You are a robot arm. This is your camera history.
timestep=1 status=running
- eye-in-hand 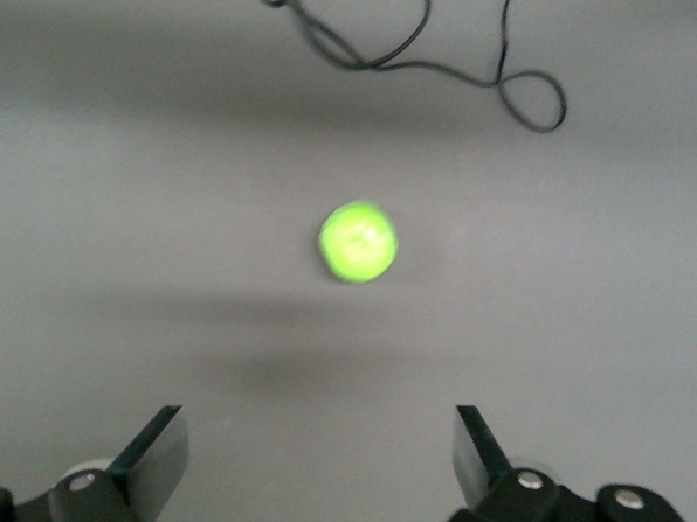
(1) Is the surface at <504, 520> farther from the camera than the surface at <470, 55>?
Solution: Nope.
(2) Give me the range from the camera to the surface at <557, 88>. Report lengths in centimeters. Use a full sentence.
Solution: The surface at <557, 88> appears at a camera distance of 44.2 cm.
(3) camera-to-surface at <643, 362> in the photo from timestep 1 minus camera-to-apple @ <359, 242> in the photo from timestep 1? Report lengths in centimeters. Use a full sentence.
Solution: The depth gap between the apple @ <359, 242> in the photo from timestep 1 and the farther surface at <643, 362> in the photo from timestep 1 is 8.5 cm.
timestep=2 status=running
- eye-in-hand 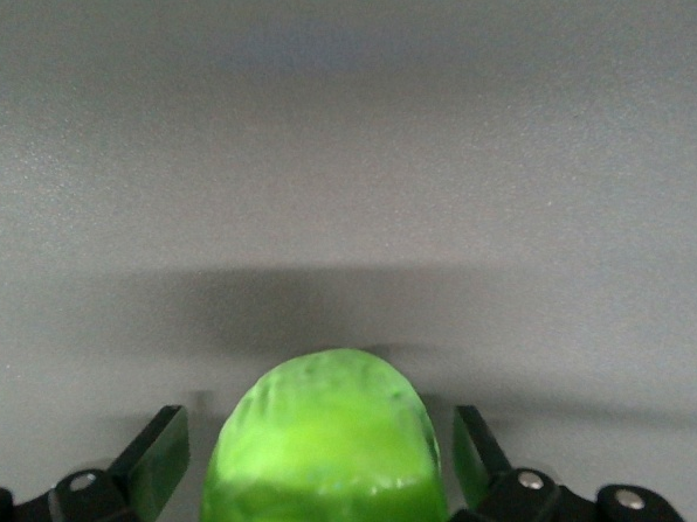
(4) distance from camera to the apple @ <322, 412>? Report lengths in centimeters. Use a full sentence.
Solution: Looking through the camera, the apple @ <322, 412> is about 11.5 cm away.
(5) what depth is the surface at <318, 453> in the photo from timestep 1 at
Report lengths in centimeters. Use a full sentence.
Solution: The surface at <318, 453> in the photo from timestep 1 appears at a camera distance of 47.8 cm.
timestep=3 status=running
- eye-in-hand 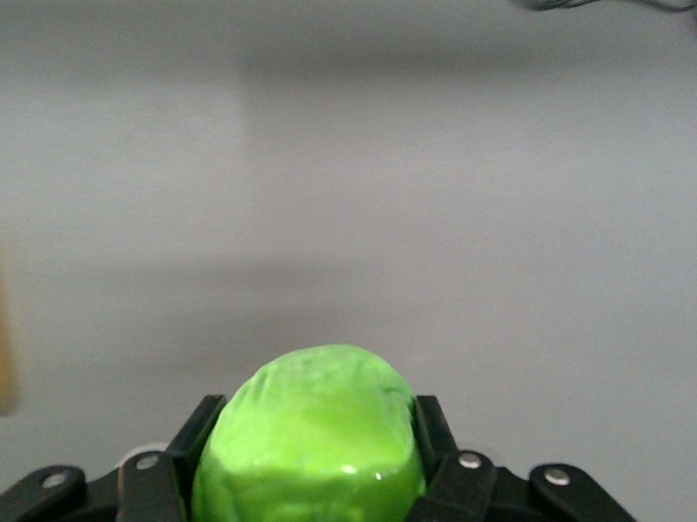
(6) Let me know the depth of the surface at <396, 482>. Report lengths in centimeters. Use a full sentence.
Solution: The distance between the lens and the surface at <396, 482> is 11.3 cm.
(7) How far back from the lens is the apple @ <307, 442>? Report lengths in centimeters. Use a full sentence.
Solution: The estimated depth of the apple @ <307, 442> from the camera is 11.5 cm.
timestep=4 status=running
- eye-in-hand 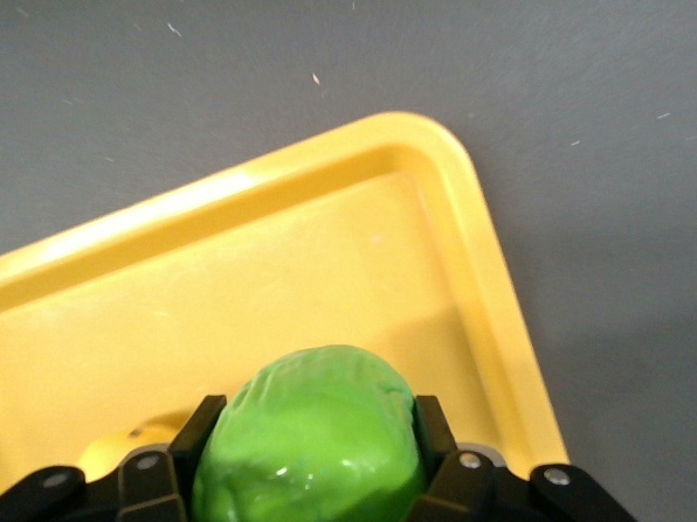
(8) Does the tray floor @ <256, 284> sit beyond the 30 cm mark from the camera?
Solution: Nope.
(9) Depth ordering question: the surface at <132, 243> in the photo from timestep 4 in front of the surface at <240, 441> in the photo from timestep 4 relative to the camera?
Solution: Nope.
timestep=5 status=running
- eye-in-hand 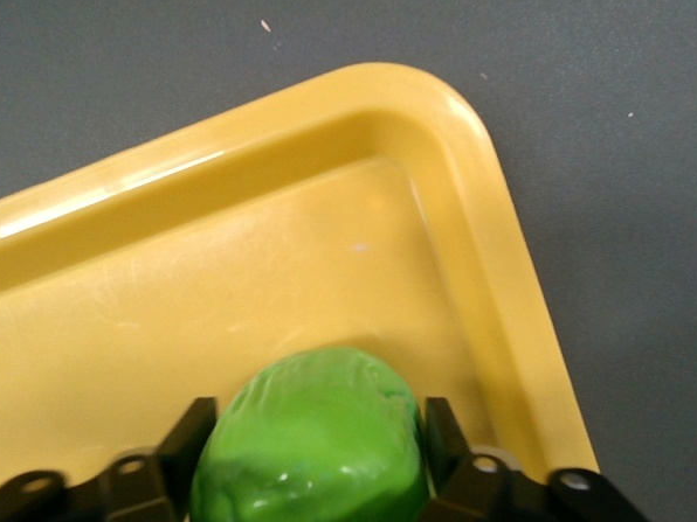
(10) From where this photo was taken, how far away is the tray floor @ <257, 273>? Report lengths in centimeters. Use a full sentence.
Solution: The distance from the camera to the tray floor @ <257, 273> is 17.1 cm.
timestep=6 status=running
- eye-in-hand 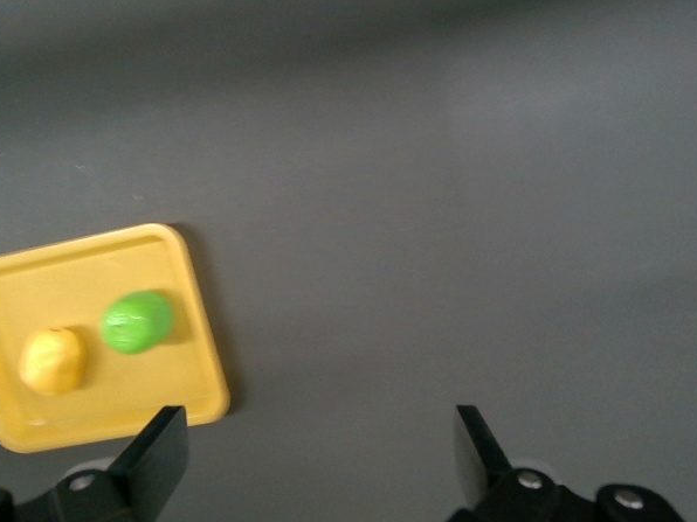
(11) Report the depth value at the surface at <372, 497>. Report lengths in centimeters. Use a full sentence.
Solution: The surface at <372, 497> lies at roughly 60.2 cm from the camera.
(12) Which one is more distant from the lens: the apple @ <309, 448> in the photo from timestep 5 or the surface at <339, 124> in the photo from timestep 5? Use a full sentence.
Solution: Ranking the apple @ <309, 448> in the photo from timestep 5 and the surface at <339, 124> in the photo from timestep 5 by depth, the farther comes out as the surface at <339, 124> in the photo from timestep 5.
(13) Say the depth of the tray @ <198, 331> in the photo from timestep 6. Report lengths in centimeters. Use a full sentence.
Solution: Measured from the camera, the tray @ <198, 331> in the photo from timestep 6 is 55.4 cm away.
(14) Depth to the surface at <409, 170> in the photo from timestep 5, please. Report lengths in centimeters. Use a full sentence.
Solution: Seen from the camera, the surface at <409, 170> in the photo from timestep 5 lies at a depth of 16.9 cm.
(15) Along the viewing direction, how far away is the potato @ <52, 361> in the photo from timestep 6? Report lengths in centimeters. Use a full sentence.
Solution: The potato @ <52, 361> in the photo from timestep 6 appears at a camera distance of 53.8 cm.
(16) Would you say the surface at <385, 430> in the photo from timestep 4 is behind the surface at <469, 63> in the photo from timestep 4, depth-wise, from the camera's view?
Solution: Nope.
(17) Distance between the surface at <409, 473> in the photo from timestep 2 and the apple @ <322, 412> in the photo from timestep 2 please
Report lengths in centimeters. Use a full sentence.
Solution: From the surface at <409, 473> in the photo from timestep 2 to the apple @ <322, 412> in the photo from timestep 2 it is 2.6 cm.
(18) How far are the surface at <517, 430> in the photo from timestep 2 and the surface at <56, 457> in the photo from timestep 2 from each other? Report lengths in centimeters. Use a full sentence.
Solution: A string stretched from the surface at <517, 430> in the photo from timestep 2 to the surface at <56, 457> in the photo from timestep 2 would measure 17.1 cm.
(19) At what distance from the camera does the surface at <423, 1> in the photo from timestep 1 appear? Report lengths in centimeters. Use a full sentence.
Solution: Along the camera's viewing axis, the surface at <423, 1> in the photo from timestep 1 is 43.3 cm out.
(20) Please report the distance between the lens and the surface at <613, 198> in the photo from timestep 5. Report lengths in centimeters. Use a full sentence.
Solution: The surface at <613, 198> in the photo from timestep 5 sits 16.3 cm from the camera.
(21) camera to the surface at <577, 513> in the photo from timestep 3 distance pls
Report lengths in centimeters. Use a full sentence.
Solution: The image puts the surface at <577, 513> in the photo from timestep 3 at a depth of 9.2 cm.
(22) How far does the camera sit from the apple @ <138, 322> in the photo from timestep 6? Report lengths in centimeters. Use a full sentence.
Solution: The apple @ <138, 322> in the photo from timestep 6 sits 51.4 cm from the camera.
